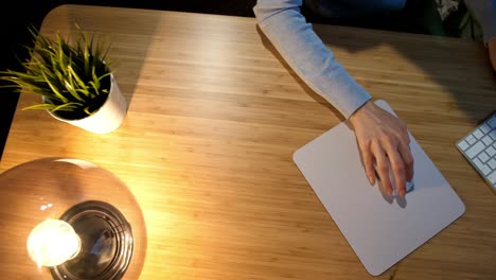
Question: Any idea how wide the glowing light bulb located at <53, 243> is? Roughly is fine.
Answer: ~3 inches.

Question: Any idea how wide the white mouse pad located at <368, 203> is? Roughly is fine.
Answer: ~8 inches.

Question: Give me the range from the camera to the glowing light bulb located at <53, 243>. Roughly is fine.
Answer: ~28 inches.

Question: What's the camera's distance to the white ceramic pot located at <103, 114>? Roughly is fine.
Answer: ~32 inches.

